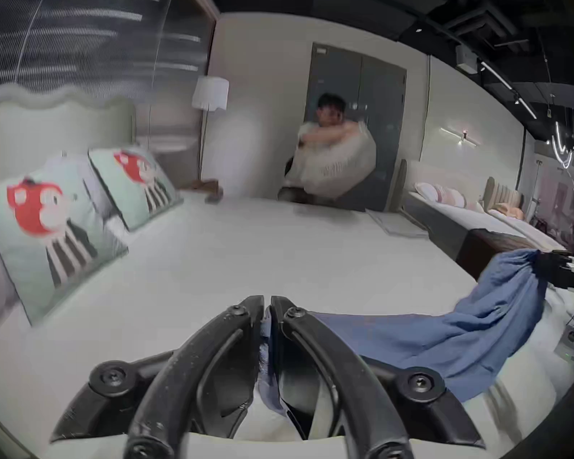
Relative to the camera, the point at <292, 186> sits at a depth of 1.515m.
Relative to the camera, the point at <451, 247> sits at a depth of 1.625m.
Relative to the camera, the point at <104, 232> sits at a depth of 0.466m.
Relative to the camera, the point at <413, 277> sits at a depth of 0.663m.
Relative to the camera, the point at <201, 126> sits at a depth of 2.287m.
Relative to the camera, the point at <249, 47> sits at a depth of 1.930m.
